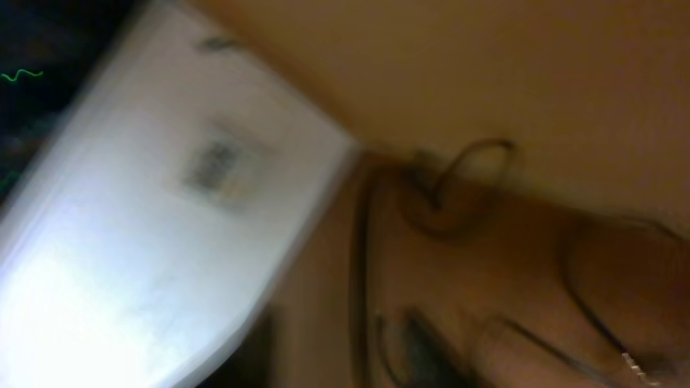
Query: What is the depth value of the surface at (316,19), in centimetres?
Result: The depth is 35.4 centimetres.
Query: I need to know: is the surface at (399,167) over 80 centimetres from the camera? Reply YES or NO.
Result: NO.
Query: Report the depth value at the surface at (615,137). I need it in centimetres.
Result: Estimated at 25.2 centimetres.
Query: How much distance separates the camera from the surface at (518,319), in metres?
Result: It's 0.388 metres away.
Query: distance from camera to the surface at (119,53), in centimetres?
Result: Roughly 44.7 centimetres from the viewpoint.
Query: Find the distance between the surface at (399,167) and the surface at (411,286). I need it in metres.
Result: ~0.217 metres
